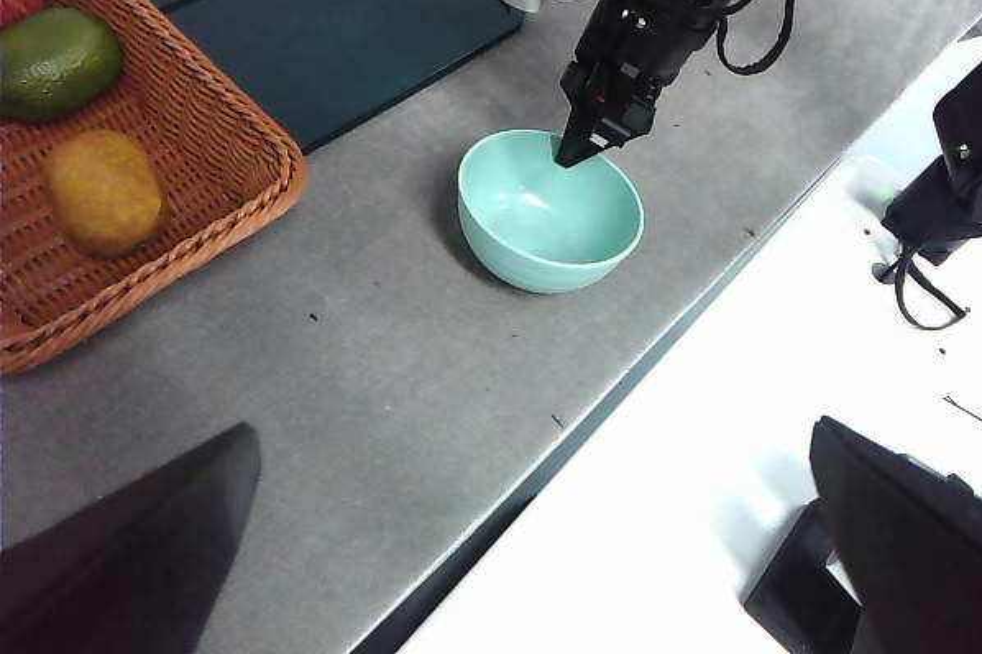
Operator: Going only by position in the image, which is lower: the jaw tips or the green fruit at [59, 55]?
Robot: the jaw tips
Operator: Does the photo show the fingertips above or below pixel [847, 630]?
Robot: above
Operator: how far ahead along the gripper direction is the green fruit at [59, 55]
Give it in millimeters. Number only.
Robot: 336
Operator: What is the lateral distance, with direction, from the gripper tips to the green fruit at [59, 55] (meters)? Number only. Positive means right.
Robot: -0.274
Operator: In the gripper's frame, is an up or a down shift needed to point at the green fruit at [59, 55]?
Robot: up
